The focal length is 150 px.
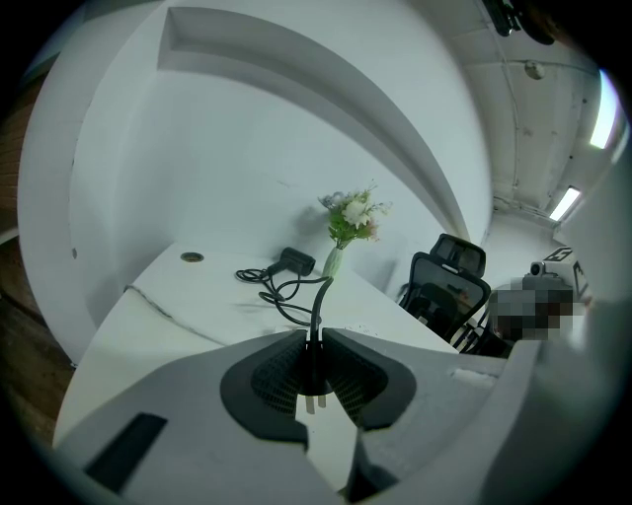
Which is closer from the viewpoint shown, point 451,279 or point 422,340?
point 422,340

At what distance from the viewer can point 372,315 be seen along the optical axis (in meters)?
0.43

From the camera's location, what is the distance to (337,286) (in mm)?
545

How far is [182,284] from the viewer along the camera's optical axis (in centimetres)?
25.9

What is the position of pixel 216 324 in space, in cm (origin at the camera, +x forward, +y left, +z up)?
(21.7, 17.1, -12.5)

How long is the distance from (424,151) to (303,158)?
2.106 ft

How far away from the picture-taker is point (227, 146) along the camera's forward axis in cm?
37.3

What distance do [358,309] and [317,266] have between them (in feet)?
0.92

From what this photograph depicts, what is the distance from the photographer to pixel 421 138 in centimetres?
50.7

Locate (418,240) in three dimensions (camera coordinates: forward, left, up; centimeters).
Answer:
(106.0, -82.5, 9.7)

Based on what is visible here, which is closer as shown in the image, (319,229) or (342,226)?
(342,226)

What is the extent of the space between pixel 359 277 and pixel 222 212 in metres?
0.66

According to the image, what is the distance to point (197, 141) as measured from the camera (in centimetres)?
32.4

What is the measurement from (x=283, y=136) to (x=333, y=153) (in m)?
0.20

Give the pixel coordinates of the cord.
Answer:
(316,300)

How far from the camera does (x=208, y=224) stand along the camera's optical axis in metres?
0.43

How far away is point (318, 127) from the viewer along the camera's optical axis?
46.7 centimetres

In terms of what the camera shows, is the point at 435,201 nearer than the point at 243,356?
No
